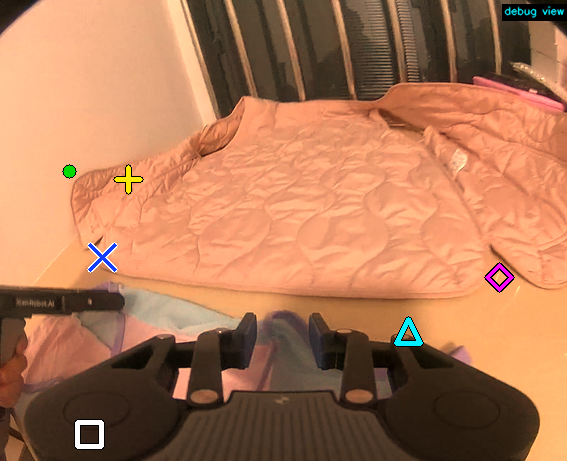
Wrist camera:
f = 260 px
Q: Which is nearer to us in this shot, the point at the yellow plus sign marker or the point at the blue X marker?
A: The point at the blue X marker is the nearer one.
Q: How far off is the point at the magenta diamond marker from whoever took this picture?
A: 17.7 cm or so.
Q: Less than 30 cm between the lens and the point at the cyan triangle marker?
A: yes
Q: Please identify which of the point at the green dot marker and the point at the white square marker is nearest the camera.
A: It's the point at the white square marker.
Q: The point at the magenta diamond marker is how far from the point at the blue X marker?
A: Just about 48.6 cm.
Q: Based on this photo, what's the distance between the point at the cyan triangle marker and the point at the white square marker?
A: roughly 18.7 cm
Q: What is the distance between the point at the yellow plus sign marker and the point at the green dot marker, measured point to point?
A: About 15.8 cm apart.
